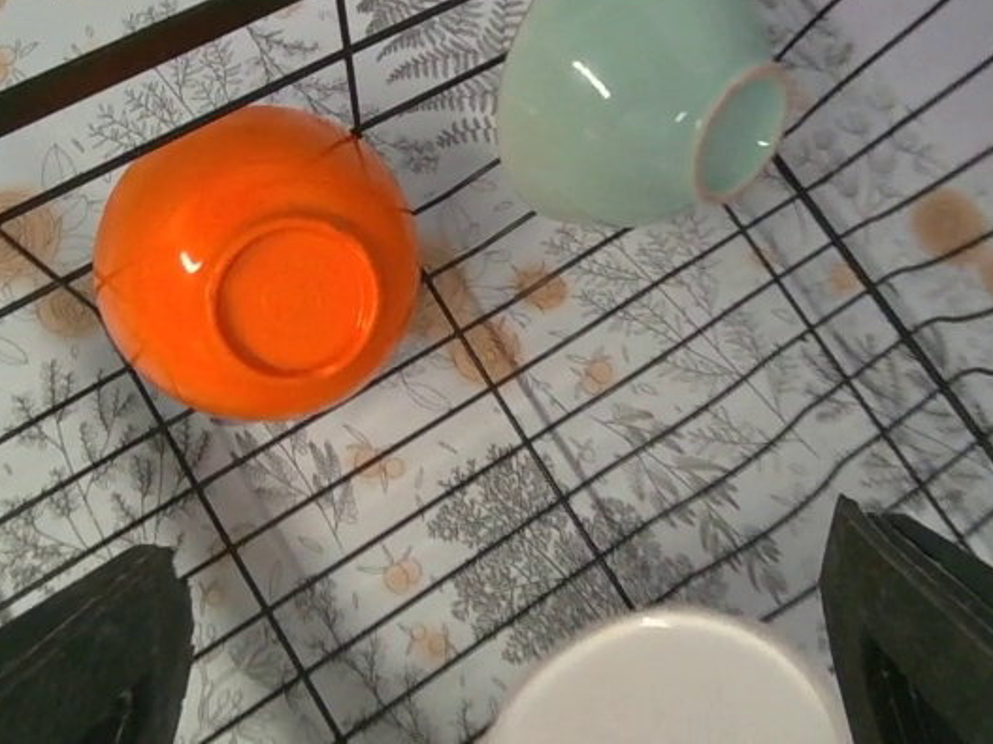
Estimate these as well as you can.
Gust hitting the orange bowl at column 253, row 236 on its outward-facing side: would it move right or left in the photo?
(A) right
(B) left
A
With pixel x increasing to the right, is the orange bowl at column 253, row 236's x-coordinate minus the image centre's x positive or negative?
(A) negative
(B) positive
A
